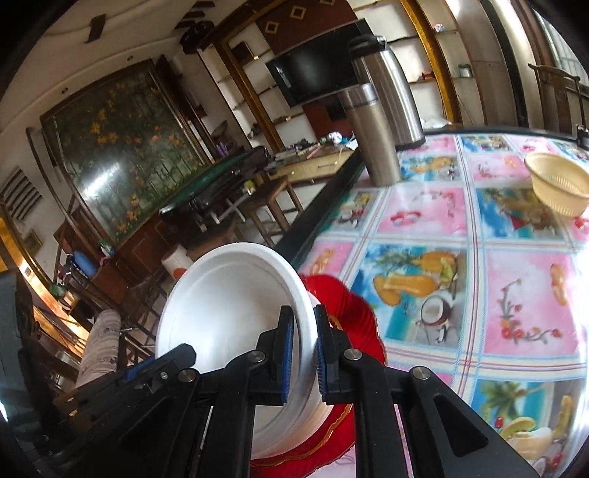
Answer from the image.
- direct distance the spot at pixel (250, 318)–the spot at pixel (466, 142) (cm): 59
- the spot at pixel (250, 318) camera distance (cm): 16
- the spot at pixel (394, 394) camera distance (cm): 6
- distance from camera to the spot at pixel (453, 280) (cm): 19
